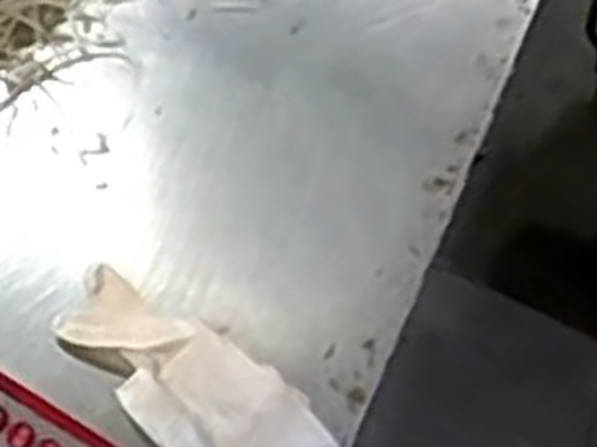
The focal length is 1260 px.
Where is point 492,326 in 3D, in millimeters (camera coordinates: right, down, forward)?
(254, 135, 1692)

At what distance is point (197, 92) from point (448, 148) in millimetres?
165

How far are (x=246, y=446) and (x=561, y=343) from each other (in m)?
1.060

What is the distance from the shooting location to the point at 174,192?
78.4cm

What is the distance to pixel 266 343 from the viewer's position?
0.755 metres

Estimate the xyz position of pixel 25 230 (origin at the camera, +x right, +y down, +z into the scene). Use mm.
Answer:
(-170, 5, 781)

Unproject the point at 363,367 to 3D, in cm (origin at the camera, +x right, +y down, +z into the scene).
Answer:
(3.8, 8.5, 75.4)

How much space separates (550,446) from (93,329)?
1001mm

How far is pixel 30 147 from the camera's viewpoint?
80.4 centimetres

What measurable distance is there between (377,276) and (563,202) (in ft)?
3.864

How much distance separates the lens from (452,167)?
80.9cm

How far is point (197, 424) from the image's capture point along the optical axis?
2.357 ft

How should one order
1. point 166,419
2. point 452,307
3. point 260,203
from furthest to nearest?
point 452,307
point 260,203
point 166,419

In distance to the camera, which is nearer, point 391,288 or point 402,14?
point 391,288

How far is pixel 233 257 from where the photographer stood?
771 millimetres

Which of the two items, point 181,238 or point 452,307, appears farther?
point 452,307

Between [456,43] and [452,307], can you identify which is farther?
[452,307]

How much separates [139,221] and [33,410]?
0.155m

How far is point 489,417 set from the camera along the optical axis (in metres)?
1.613

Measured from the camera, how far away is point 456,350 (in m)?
1.648

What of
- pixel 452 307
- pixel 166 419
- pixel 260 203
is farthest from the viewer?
pixel 452 307

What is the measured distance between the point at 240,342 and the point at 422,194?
0.500 ft

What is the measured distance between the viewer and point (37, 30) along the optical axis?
2.712 ft
